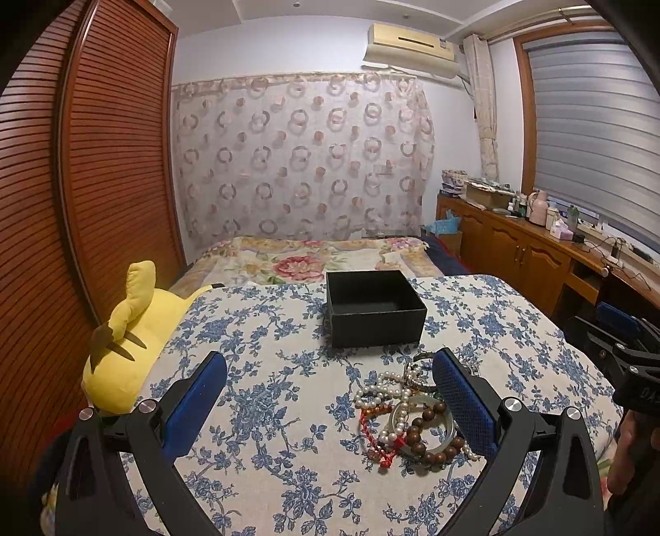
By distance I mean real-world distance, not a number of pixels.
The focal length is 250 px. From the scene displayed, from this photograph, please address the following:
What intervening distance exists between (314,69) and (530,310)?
2.293 meters

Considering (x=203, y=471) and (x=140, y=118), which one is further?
(x=140, y=118)

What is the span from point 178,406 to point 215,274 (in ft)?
3.760

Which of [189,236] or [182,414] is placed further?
[189,236]

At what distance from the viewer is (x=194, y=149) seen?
5.780 feet

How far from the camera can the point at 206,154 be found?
180.3cm

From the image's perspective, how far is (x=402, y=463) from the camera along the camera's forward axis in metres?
0.186

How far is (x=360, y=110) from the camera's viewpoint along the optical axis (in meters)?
1.818

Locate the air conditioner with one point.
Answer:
[413, 41]

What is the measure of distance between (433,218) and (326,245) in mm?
1411

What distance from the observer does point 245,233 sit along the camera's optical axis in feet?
7.128

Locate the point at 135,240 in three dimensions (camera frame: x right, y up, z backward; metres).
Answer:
(-0.790, 0.165, -0.804)

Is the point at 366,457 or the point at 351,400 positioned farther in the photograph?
the point at 351,400

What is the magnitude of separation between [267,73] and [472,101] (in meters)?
1.991

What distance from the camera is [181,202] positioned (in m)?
1.944

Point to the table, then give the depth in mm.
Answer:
(264,412), 243 mm

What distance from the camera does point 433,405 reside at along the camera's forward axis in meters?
0.235

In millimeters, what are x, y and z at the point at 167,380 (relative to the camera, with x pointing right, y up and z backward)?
(-215, -132, -267)

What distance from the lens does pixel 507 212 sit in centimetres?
148.9
